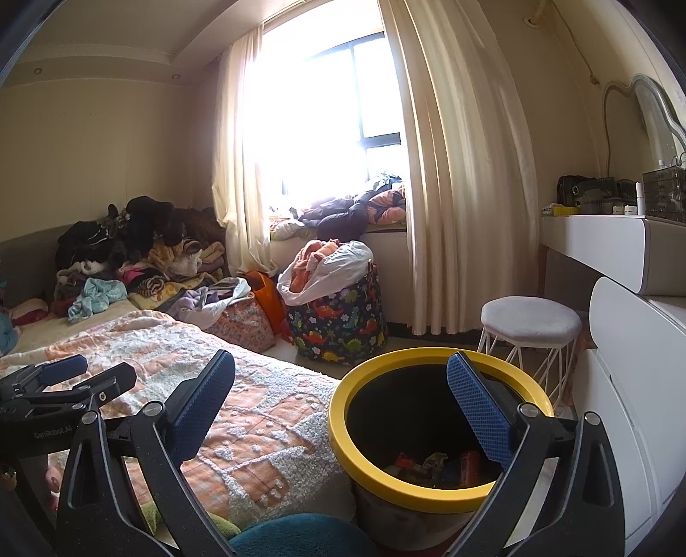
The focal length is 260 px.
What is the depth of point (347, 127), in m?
2.090
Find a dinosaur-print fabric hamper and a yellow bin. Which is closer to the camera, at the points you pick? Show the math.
Dinosaur-print fabric hamper: at (344, 327), depth ≈ 119.5 cm
Yellow bin: at (394, 403), depth ≈ 34.8 cm
Depths: 34.8 < 119.5
Closer: yellow bin
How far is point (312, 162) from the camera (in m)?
2.318
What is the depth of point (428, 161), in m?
1.093
